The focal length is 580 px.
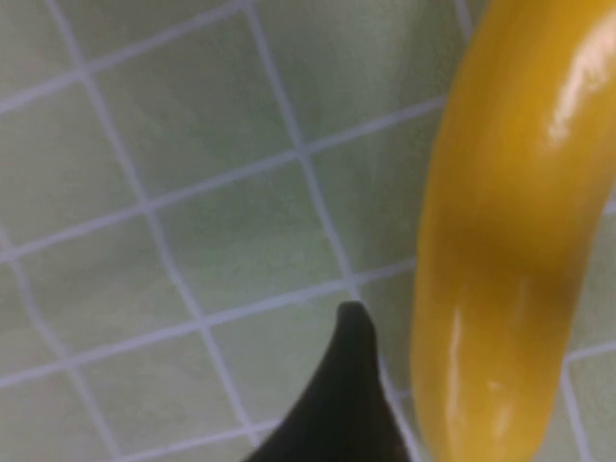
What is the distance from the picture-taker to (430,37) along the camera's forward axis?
0.14 meters

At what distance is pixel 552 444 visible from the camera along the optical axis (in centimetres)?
16.3

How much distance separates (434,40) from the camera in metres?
0.14

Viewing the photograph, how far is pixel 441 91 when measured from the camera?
139 millimetres

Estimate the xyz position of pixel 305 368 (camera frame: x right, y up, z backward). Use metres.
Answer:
(0.000, -0.035, -0.165)

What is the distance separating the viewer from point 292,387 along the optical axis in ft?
0.55

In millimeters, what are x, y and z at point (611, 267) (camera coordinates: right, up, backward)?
(76, -6, -147)

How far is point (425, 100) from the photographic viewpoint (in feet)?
0.46

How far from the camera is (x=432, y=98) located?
0.14 metres

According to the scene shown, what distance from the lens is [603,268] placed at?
0.15 m

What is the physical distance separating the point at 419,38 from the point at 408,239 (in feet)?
0.16

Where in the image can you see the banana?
(510, 240)

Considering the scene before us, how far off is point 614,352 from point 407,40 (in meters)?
0.10
